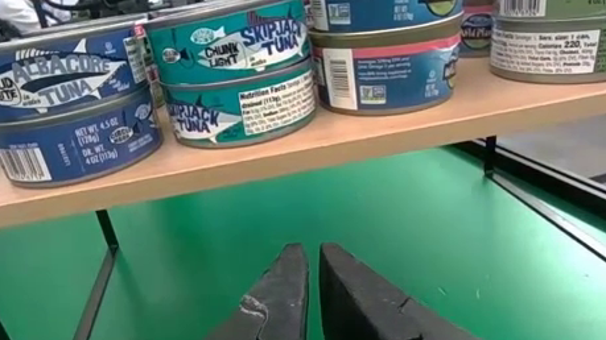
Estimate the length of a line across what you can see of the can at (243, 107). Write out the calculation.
Real size: about 7.9 cm
Opposite edges: (171, 121), (314, 95)
Apparent size = sqrt((314 - 171)^2 + (121 - 95)^2) = 145 px
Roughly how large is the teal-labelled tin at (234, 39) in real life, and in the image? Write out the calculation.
Real size: about 7.9 cm
Opposite edges: (154, 60), (305, 21)
Apparent size = sqrt((305 - 154)^2 + (60 - 21)^2) = 156 px
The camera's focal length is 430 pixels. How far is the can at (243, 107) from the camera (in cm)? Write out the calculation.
Depth = focal length * real size / apparent size = 430 * 7.9 / 145 = 23.4 cm
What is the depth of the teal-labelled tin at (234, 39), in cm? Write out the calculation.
Depth = focal length * real size / apparent size = 430 * 7.9 / 156 = 21.8 cm
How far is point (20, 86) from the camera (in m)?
0.187
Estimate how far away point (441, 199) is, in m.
0.422
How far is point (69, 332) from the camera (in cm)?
32.5
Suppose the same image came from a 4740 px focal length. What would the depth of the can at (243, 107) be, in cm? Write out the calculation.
Depth = focal length * real size / apparent size = 4740 * 7.9 / 145 = 258.2 cm
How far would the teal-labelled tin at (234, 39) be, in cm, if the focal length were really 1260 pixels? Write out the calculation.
Depth = focal length * real size / apparent size = 1260 * 7.9 / 156 = 63.8 cm
